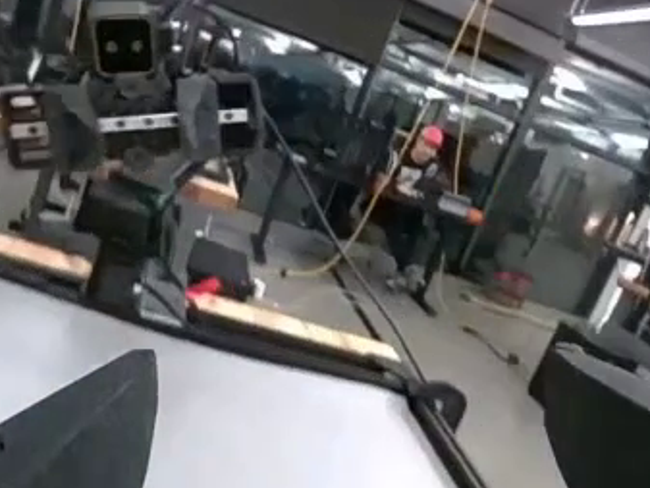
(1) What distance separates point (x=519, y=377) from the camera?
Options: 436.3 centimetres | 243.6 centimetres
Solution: 436.3 centimetres
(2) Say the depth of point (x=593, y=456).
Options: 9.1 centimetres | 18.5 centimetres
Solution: 9.1 centimetres
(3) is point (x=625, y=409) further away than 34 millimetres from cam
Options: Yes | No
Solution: Yes
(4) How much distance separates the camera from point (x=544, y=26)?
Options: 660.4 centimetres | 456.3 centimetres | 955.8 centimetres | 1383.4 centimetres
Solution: 456.3 centimetres
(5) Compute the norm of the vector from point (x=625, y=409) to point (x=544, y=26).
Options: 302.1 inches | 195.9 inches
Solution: 195.9 inches
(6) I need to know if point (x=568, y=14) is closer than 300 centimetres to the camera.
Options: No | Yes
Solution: No
